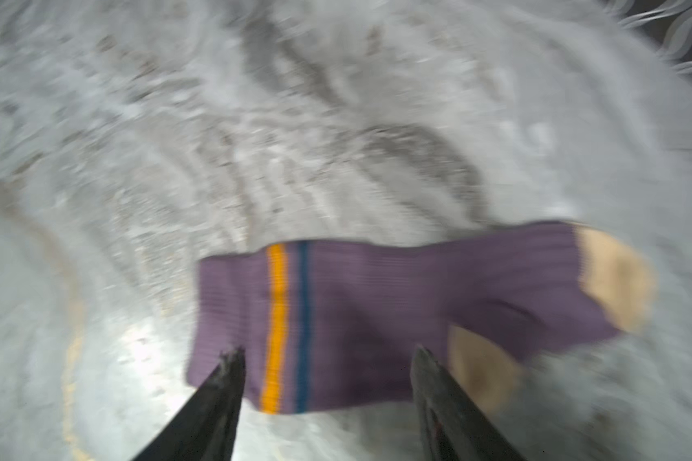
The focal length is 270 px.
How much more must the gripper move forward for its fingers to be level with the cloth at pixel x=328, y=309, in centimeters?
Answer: 8.1
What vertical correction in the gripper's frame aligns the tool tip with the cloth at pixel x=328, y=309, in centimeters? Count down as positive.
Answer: 5.7
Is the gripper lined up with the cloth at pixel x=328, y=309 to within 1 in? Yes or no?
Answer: no
